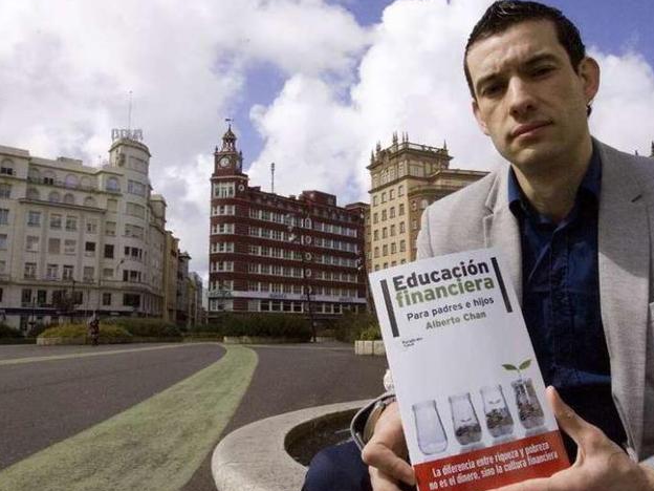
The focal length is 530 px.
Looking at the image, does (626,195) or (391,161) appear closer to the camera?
(626,195)

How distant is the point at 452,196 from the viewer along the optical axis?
6.33 ft

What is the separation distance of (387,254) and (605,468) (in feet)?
254

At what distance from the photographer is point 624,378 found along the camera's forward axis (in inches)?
53.0

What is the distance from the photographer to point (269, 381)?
9.79m

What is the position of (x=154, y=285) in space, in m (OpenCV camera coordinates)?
(-25.27, 5.94, 79.52)

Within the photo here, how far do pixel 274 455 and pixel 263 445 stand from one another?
26 centimetres

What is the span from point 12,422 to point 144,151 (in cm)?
7321

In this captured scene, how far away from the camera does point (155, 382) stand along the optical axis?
9.82 metres

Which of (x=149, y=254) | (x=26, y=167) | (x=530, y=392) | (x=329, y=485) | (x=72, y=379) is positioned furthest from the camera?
(x=149, y=254)

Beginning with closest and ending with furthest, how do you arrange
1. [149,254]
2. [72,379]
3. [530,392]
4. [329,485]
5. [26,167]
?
[530,392] → [329,485] → [72,379] → [26,167] → [149,254]

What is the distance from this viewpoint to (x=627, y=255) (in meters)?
1.46

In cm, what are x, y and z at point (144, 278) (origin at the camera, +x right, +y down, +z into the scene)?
(-2468, 447, 7328)

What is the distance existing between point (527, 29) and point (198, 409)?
6.01 meters

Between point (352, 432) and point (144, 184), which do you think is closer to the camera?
point (352, 432)

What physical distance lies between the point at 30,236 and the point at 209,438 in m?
67.5

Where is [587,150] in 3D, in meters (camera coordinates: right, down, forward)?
(0.85, -0.31, 1.67)

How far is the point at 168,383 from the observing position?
959cm

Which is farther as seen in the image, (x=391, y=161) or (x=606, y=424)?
(x=391, y=161)

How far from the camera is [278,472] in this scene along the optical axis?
240cm

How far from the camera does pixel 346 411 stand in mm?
4556

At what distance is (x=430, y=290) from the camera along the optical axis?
3.85 ft

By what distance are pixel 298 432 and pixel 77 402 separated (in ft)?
15.7
